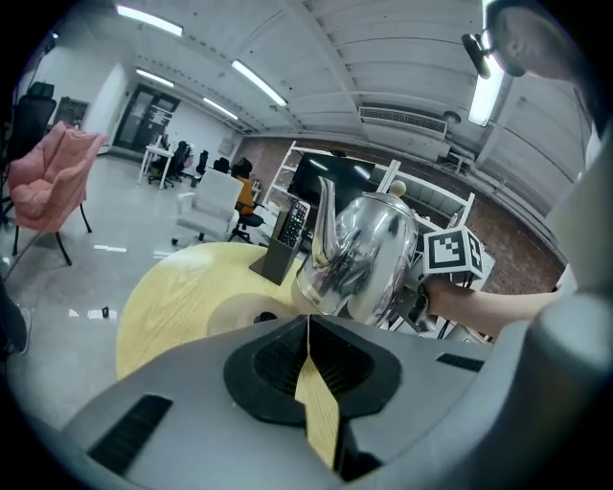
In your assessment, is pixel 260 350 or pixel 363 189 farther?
pixel 363 189

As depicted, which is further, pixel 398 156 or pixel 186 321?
pixel 398 156

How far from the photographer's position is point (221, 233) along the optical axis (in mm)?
1288

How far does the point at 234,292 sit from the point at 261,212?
12.295 ft

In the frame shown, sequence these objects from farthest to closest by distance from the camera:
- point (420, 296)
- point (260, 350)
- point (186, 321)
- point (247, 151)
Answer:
point (247, 151)
point (420, 296)
point (186, 321)
point (260, 350)

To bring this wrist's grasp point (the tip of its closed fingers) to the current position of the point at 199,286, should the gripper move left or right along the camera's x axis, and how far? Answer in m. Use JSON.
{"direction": "left", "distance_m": 0.195}

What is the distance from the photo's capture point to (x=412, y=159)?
72.74 inches

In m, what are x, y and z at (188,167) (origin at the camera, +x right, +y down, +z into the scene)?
(-3.598, -2.358, 3.346)

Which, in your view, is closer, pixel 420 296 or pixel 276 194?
pixel 420 296

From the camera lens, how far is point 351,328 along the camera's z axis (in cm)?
7.5

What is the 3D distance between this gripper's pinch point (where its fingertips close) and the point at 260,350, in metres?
0.058

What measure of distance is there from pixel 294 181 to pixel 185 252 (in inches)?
86.14

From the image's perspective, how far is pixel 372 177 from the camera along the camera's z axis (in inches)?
82.33

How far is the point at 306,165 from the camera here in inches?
81.44

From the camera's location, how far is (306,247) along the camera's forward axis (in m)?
2.743

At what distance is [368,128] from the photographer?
1.908 meters

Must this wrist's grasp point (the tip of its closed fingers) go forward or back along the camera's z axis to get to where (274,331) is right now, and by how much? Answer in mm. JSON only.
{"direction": "back", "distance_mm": 36}

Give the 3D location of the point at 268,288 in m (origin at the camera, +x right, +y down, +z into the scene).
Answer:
(-0.088, 0.100, 0.317)

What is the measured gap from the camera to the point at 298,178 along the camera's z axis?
7.047ft

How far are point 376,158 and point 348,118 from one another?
3.379 ft

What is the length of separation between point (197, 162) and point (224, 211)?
191.83 inches

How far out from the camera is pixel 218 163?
10.589 feet

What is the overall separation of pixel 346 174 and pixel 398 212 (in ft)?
5.510

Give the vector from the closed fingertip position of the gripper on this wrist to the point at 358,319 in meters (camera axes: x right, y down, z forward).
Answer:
(0.063, 0.050, 0.072)

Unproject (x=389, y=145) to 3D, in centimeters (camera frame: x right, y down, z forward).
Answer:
(141.5, -170.8, 202.1)

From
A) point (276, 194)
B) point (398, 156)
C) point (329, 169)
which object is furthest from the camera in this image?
point (276, 194)

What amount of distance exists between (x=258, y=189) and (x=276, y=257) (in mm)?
3908
